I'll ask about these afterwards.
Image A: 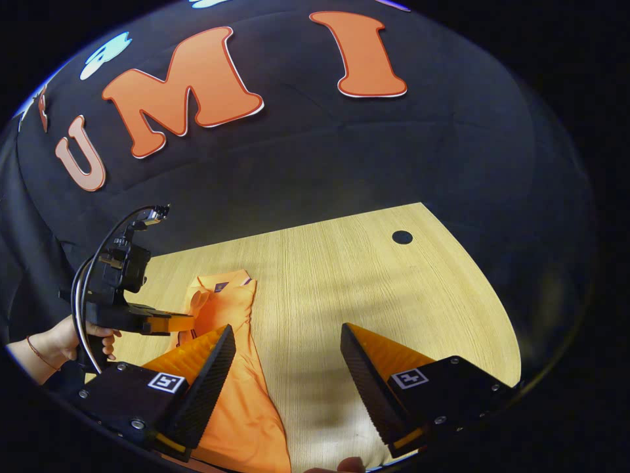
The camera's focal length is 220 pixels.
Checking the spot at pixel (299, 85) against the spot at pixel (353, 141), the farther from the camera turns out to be the spot at pixel (353, 141).
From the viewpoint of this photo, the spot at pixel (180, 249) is 624 millimeters away.
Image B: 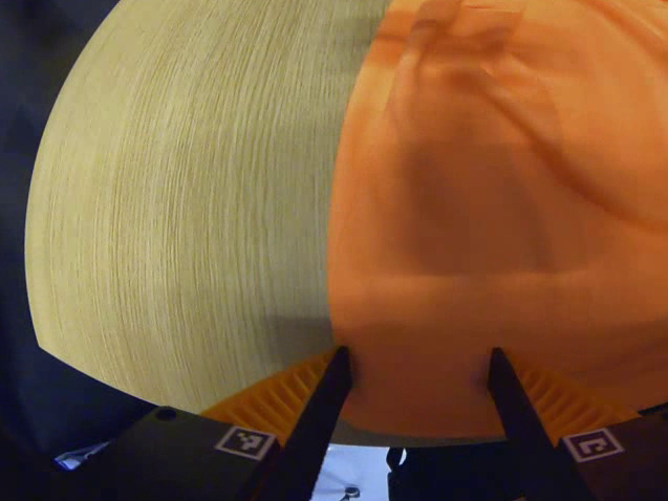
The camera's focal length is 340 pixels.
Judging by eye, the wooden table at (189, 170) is 179 millimeters from the camera.
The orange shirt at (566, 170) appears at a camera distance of 120 millimeters.
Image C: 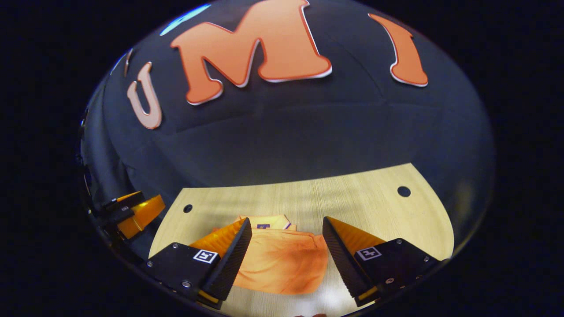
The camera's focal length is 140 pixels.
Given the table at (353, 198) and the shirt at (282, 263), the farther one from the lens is the table.
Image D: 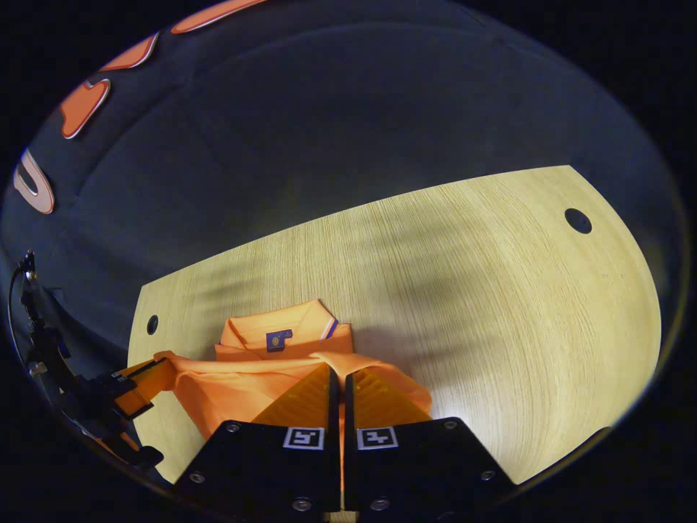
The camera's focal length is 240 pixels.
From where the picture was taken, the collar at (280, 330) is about 275 millimeters away.
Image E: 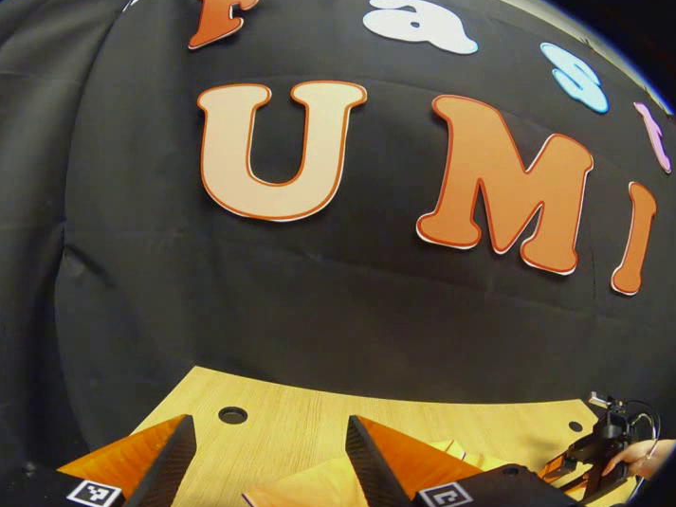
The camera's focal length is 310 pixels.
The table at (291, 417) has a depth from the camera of 469 millimeters.
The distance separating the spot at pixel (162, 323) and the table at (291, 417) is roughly 359 millimeters.
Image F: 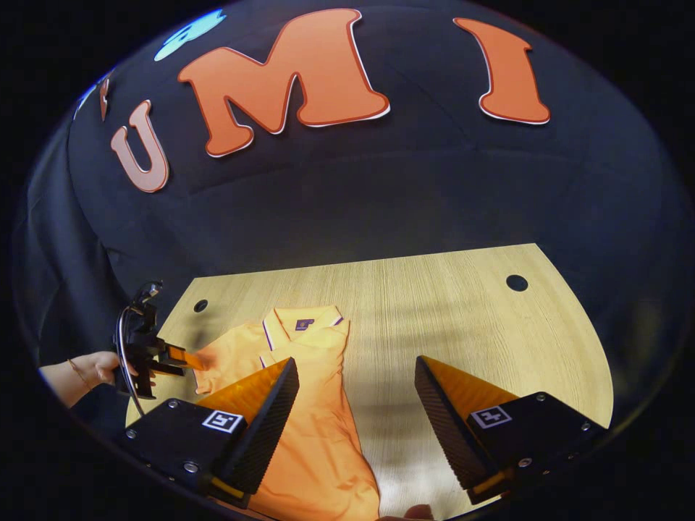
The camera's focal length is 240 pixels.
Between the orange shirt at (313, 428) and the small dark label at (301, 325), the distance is 240 millimeters.
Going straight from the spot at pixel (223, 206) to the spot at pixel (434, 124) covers 481 millimeters.
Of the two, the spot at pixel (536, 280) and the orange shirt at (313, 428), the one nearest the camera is the orange shirt at (313, 428).
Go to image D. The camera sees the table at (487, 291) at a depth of 229 millimeters.
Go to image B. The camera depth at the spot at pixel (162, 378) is 182 millimeters.
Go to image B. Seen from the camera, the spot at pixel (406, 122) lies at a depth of 141 millimeters.
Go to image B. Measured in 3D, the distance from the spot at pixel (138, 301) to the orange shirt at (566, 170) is 252 millimeters.
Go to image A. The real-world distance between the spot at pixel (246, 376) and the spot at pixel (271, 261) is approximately 321 millimeters.
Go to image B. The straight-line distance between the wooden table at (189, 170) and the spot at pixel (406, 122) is 125 millimeters.
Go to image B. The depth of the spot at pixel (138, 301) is 186 millimeters.
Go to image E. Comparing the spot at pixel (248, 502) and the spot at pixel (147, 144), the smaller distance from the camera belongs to the spot at pixel (248, 502).
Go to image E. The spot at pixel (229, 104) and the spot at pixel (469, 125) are 436 millimeters apart.
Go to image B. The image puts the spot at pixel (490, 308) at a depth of 130 millimeters.
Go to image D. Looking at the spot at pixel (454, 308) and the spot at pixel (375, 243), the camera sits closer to the spot at pixel (454, 308).
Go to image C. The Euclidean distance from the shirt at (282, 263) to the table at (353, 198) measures 295 millimeters.
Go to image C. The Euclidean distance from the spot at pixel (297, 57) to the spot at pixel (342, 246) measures 336 millimeters.
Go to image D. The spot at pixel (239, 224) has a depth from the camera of 352 millimeters.
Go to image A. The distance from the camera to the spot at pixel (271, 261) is 523 millimeters.
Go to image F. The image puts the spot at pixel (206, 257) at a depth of 625 millimeters.
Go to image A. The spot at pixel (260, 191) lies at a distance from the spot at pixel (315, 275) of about 271 millimeters.
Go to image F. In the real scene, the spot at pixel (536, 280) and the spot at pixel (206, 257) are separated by 892 millimeters, point to point.
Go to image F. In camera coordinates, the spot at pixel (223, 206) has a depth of 480 millimeters.
